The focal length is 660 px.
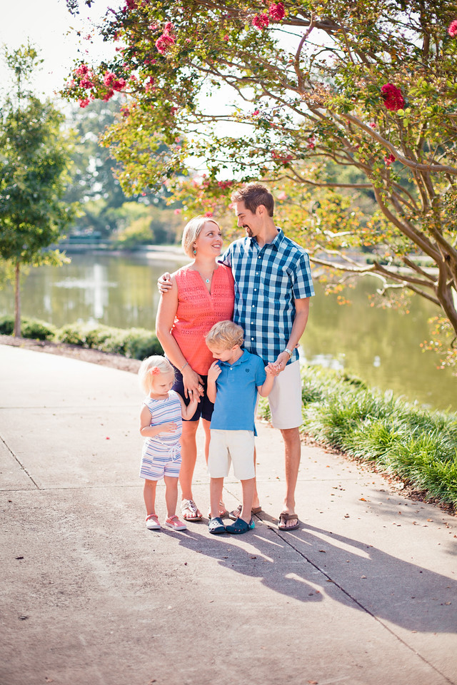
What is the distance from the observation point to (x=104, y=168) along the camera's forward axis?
79.6 metres

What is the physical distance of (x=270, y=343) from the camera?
12.5ft

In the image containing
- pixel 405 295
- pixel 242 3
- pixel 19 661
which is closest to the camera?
pixel 19 661

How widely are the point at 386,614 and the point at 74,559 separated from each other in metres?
1.52

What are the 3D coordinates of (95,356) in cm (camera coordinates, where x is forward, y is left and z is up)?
(1056, 214, -22)

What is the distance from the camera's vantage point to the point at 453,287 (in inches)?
287

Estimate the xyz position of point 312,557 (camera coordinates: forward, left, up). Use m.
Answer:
(3.45, -0.44, -1.13)

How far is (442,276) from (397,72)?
2.45 m

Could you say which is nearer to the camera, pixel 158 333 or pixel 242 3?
pixel 158 333

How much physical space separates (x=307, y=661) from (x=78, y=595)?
106 centimetres

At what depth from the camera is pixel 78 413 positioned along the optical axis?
6.30 m

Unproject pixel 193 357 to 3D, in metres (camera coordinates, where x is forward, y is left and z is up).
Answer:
(3.85, 0.20, -0.09)

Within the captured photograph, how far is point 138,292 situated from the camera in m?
28.5

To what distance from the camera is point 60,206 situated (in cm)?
1394

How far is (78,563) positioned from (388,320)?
18392 mm

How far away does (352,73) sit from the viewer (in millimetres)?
4836

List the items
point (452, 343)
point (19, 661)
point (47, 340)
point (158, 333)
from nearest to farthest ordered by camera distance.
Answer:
point (19, 661), point (158, 333), point (452, 343), point (47, 340)

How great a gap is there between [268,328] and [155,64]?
300 cm

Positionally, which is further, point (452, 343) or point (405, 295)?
point (405, 295)

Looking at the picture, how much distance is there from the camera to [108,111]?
7988cm

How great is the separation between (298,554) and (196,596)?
731 mm

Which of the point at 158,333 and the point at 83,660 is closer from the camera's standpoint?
the point at 83,660

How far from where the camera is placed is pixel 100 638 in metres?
2.60
